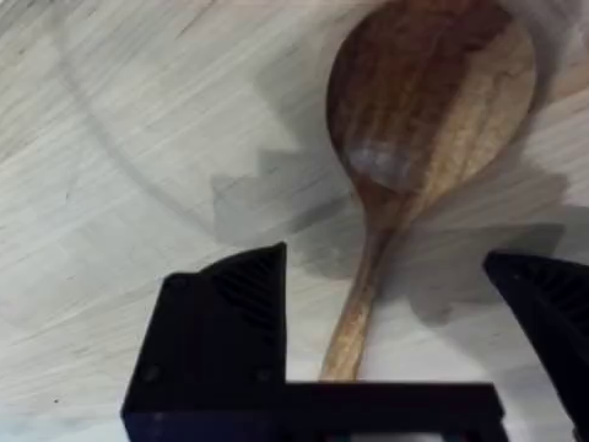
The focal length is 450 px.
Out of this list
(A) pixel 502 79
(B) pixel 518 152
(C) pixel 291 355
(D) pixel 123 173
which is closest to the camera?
(A) pixel 502 79

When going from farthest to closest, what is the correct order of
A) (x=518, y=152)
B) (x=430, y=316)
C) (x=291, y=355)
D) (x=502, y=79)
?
(x=291, y=355) → (x=430, y=316) → (x=518, y=152) → (x=502, y=79)

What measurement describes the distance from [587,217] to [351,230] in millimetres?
100

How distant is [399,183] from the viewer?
0.594ft

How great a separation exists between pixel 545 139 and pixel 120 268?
21.4 centimetres

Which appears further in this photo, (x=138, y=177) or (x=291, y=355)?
(x=291, y=355)

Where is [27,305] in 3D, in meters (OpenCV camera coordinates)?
(-0.165, 0.052, 0.273)

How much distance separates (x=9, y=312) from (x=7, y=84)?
15.5cm

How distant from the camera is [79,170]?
0.702ft

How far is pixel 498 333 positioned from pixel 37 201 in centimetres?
24.8

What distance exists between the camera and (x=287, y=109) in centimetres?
18.4

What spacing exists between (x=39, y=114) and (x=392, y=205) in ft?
0.532

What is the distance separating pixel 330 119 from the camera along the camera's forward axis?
0.557 ft

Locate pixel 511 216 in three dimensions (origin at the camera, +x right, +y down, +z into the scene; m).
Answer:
(0.094, -0.002, 0.196)

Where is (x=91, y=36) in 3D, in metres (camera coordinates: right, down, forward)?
(-0.082, -0.074, 0.179)

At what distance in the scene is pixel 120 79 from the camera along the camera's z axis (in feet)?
0.613

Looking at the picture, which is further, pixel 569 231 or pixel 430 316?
pixel 430 316

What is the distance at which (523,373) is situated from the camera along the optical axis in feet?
0.806

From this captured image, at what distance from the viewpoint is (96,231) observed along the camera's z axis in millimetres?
233

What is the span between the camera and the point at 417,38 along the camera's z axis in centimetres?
14.9

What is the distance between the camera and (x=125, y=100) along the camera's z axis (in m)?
0.192

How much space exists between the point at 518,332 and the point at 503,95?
0.132 meters

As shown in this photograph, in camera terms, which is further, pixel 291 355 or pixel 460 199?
pixel 291 355
